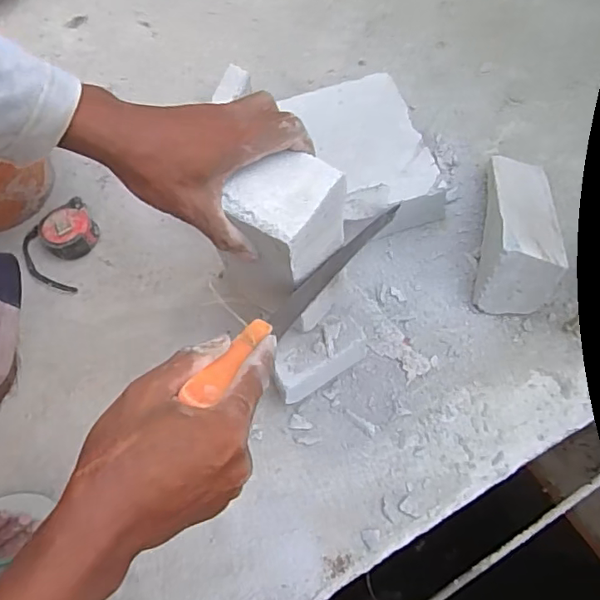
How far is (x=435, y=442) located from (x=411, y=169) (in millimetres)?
320

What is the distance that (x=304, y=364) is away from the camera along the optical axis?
0.54m

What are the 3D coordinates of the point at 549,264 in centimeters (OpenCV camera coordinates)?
(26.6, -3.8, 56.8)

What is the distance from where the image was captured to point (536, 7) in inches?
33.60

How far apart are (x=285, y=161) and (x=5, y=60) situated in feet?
0.62

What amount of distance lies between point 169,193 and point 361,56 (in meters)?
0.57

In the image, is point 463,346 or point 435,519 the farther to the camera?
point 463,346

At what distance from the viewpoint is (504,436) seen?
582mm

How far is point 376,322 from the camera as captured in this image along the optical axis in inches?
25.07

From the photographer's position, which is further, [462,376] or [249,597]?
[462,376]

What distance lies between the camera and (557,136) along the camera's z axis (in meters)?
0.75

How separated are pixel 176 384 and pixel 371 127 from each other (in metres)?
0.48

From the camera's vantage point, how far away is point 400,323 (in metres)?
0.64

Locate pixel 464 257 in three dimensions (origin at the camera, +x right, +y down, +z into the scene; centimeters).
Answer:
(20.7, -5.4, 66.8)

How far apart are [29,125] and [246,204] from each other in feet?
0.48

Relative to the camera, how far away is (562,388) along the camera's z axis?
59.8 centimetres

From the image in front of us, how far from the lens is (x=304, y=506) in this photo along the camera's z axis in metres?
0.56

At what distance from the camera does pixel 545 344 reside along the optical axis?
62.1 centimetres

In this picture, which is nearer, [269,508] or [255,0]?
[269,508]

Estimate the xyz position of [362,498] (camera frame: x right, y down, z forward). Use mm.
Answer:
(66, 208, 559)

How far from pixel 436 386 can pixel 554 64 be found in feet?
1.78

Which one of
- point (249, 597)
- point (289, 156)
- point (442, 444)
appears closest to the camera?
point (289, 156)

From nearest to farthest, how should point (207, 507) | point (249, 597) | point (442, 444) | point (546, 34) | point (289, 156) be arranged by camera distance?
point (207, 507)
point (289, 156)
point (249, 597)
point (442, 444)
point (546, 34)
